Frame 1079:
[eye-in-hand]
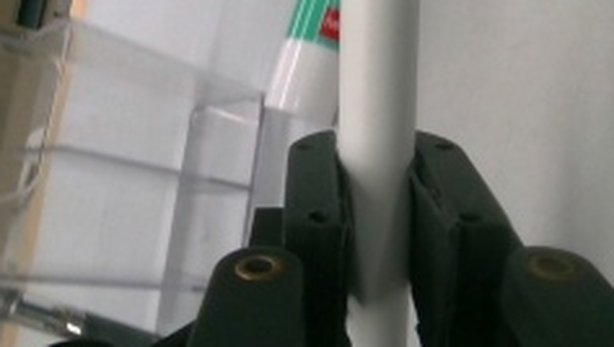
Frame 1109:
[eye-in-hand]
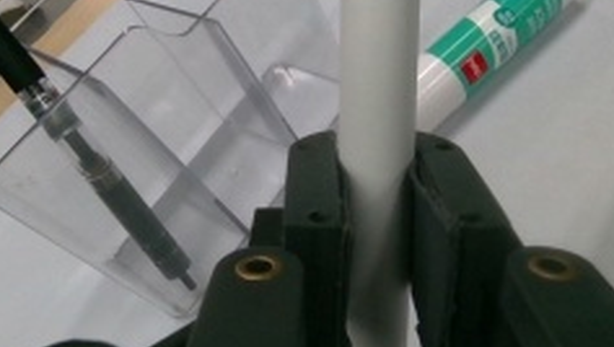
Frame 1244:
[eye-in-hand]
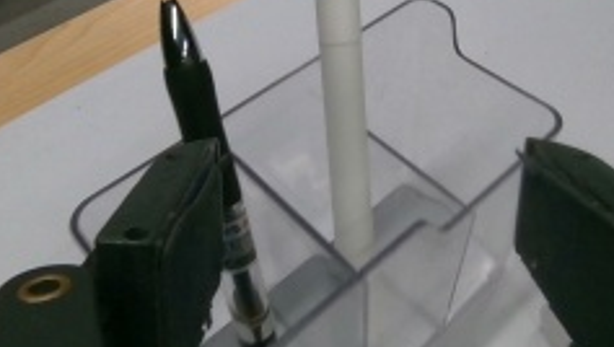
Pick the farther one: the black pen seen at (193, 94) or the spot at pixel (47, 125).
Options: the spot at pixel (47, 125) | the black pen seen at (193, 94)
the spot at pixel (47, 125)
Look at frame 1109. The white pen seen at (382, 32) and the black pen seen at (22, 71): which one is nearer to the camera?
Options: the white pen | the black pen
the white pen
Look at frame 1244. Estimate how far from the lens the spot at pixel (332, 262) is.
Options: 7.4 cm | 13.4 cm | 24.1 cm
13.4 cm
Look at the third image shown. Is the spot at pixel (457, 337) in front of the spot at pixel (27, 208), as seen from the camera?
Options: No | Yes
Yes
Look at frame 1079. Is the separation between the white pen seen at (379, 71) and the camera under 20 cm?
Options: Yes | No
Yes
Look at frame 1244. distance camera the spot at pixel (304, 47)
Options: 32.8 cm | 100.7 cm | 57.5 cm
32.8 cm
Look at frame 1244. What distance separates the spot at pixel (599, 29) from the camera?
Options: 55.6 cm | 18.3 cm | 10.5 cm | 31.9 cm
31.9 cm
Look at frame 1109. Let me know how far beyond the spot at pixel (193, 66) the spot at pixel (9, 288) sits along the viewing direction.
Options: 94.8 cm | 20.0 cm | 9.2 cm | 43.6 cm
9.2 cm
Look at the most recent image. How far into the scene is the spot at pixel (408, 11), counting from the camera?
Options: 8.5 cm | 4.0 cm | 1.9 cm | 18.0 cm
18.0 cm
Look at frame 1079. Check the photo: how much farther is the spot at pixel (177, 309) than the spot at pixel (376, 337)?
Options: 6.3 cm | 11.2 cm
11.2 cm
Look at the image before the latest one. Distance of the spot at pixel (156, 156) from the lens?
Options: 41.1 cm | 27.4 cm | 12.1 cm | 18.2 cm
18.2 cm
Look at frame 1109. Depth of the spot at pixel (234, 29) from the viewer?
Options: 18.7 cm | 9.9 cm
18.7 cm
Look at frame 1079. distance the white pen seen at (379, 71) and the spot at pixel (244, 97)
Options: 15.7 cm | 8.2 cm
15.7 cm
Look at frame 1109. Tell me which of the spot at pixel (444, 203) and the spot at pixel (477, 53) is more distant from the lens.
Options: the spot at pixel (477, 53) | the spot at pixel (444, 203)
the spot at pixel (477, 53)
